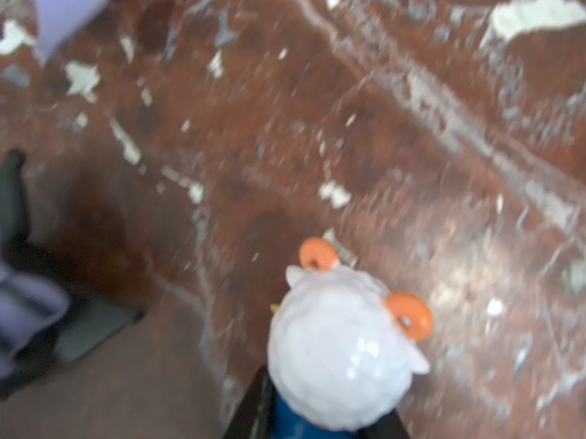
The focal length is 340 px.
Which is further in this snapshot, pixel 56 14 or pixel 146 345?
pixel 146 345

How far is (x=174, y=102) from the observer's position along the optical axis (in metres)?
0.101

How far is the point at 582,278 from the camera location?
93 millimetres

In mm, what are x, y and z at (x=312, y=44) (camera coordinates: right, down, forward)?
(6, -48, 94)

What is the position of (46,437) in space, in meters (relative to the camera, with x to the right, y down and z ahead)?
(-0.075, 0.062, 0.115)

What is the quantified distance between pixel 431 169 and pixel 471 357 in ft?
0.172

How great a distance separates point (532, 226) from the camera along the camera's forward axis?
93 mm

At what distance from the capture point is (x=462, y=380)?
99 mm

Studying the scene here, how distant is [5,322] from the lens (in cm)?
7.7

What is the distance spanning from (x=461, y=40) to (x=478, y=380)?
0.301 ft

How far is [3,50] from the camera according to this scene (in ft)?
0.344

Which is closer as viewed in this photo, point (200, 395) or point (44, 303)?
point (44, 303)

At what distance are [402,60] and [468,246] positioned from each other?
54 mm

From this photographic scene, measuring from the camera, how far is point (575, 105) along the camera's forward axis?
0.289 feet

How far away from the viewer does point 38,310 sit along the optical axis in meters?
0.080

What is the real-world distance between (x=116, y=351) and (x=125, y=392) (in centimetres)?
1.2

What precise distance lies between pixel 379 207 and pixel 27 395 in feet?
0.394

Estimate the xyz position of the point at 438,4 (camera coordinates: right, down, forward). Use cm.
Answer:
(4.1, -5.7, 8.9)

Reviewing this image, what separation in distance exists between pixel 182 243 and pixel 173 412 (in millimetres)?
48

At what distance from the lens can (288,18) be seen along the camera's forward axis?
0.094 m
